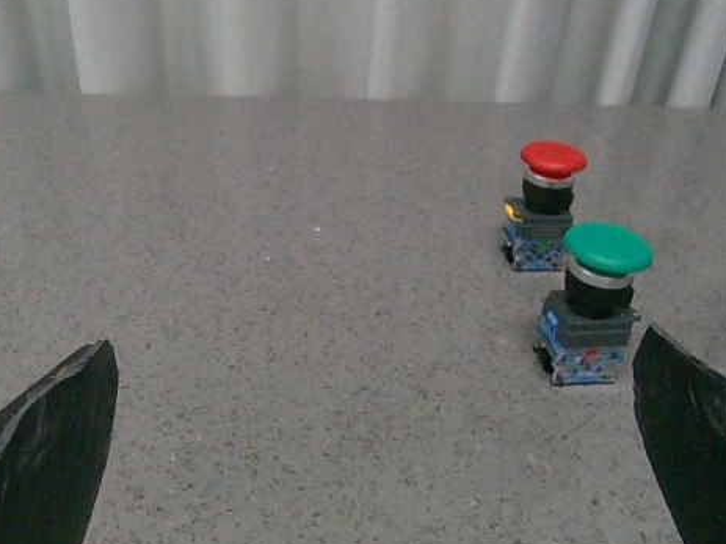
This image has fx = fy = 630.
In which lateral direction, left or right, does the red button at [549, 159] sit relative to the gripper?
Right.
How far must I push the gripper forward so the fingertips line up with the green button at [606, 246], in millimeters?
156 millimeters.
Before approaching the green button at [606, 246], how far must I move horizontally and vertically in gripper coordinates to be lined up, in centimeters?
Right by 12.3 centimeters, down by 8.1 centimeters.
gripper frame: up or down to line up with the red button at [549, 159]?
Down.
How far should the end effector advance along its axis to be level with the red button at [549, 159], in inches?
9.9 inches.
